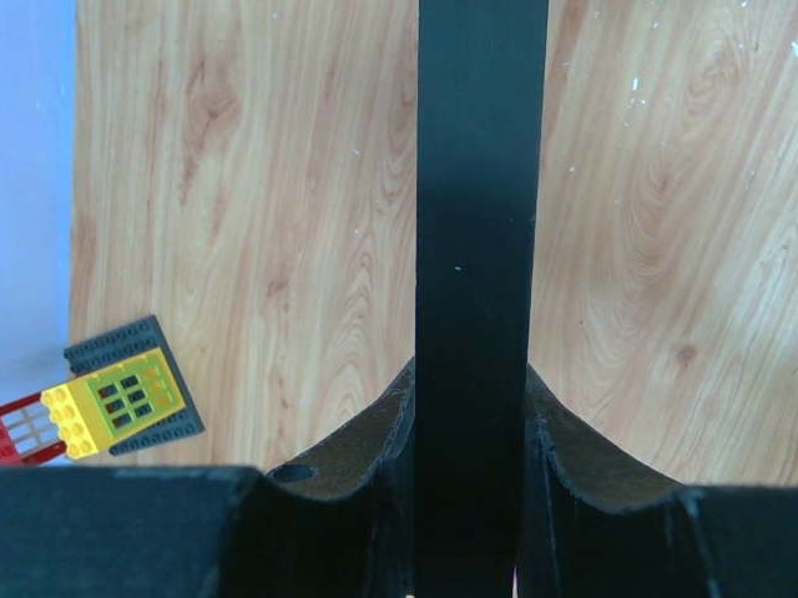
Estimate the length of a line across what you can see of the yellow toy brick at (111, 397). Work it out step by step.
Real size ≈ 6.3 cm
Opposite edges: (100, 370), (128, 437)
Size in the image = sqrt((128 - 100)^2 + (437 - 370)^2) = 73 px
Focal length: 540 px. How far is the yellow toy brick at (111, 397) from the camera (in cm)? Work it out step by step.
Depth = focal length * real size / size in the image = 540 * 6.3 / 73 = 46.6 cm
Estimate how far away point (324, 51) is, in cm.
42.4
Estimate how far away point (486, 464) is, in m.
0.098
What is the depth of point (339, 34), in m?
0.418
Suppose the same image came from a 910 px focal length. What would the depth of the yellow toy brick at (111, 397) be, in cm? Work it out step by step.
Depth = focal length * real size / size in the image = 910 * 6.3 / 73 = 78.5 cm
